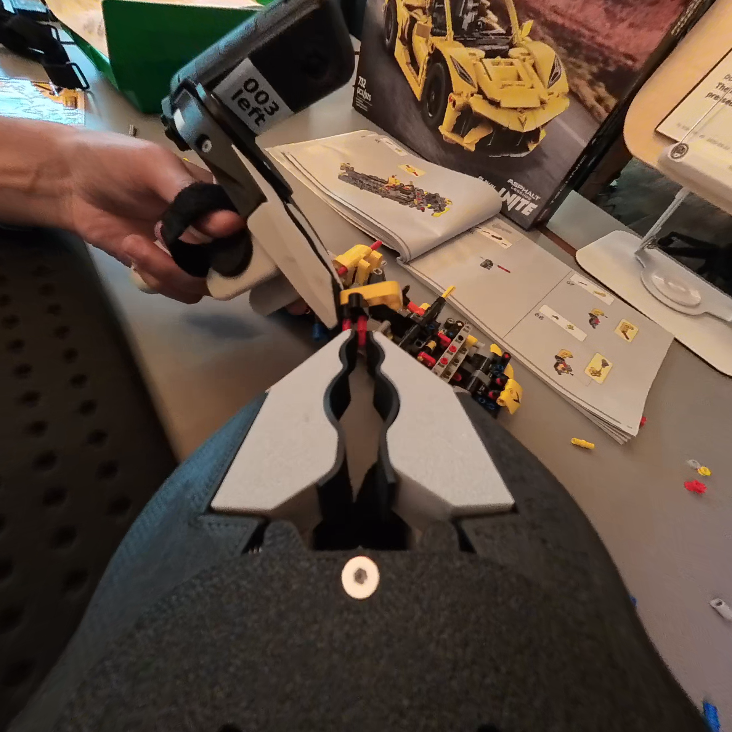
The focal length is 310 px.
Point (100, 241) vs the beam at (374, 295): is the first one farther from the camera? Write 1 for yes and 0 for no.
1
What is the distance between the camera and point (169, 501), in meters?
Estimated at 0.065 m.
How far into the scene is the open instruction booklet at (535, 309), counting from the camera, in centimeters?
33.4 cm, roughly.
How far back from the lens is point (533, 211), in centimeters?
It's 40.6 cm away.
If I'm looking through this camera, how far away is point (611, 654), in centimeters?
4.2 cm, roughly.
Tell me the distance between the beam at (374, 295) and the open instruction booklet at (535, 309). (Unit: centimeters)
Just about 25.7 cm.
